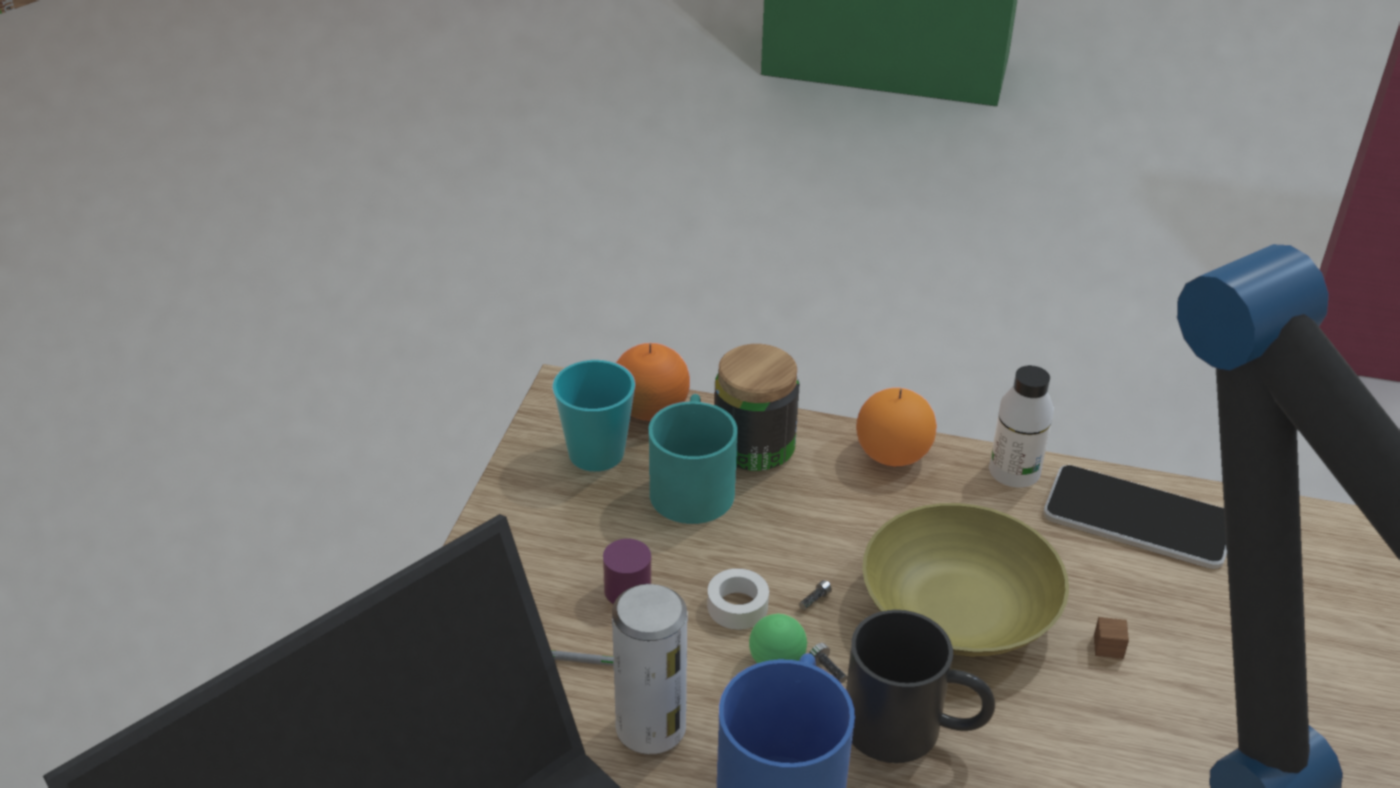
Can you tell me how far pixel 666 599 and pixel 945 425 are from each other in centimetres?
169.6

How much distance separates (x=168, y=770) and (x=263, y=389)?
1.913 meters

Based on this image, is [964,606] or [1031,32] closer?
[964,606]

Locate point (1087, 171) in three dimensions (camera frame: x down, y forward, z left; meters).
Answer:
(-0.491, 3.393, -0.856)

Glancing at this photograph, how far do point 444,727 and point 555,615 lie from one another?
0.705ft

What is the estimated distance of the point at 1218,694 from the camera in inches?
47.10

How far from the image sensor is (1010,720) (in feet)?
3.851

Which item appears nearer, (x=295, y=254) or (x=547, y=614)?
(x=547, y=614)

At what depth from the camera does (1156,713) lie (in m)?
1.181

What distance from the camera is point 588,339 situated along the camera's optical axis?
2896 millimetres

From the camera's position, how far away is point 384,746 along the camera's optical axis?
1.022 metres

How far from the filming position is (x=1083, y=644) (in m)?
1.234

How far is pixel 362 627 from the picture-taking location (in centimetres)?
99.8

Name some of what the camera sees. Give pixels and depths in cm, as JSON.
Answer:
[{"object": "phone", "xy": [1138, 516], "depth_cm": 133.8}, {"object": "ball", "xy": [777, 639], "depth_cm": 117.9}]

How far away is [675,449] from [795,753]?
33.5 cm

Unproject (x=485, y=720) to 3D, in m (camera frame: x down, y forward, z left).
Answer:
(0.227, 1.070, 0.149)

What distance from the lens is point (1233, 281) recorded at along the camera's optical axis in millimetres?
786

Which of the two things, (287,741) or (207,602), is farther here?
(207,602)
